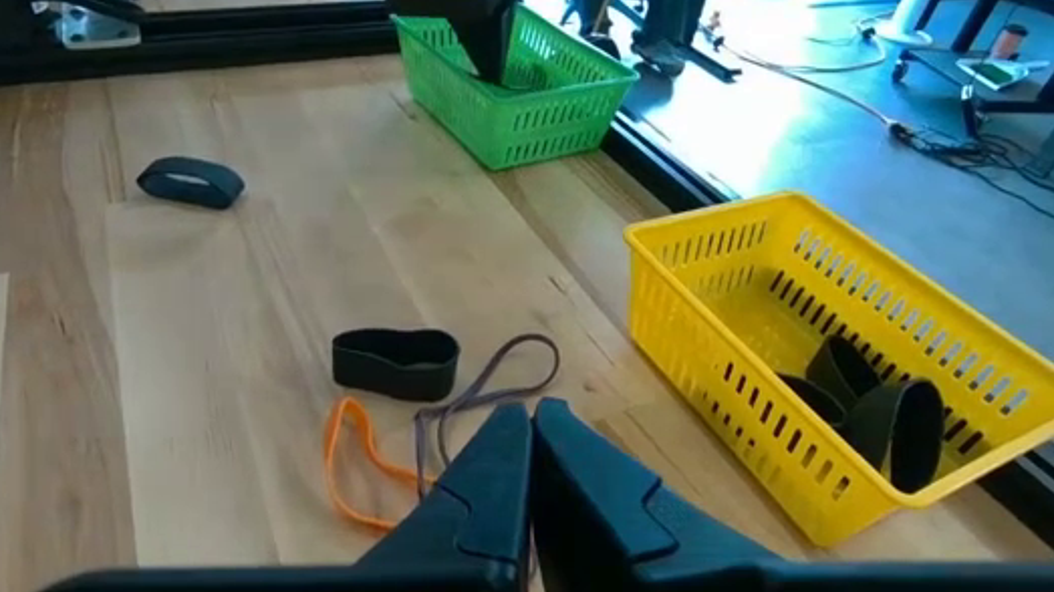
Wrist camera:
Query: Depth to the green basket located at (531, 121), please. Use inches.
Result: The camera is 15.9 in from the green basket located at (531, 121).
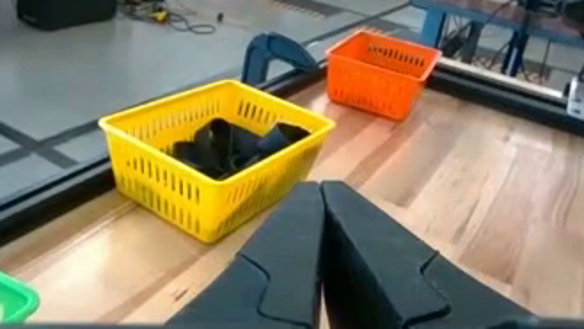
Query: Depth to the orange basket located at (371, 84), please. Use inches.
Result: The camera is 24.9 in from the orange basket located at (371, 84).
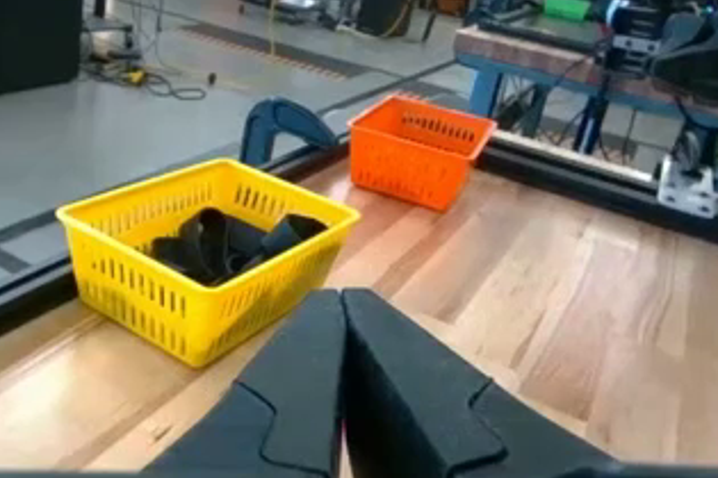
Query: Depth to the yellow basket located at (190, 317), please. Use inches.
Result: The camera is 14.2 in from the yellow basket located at (190, 317).
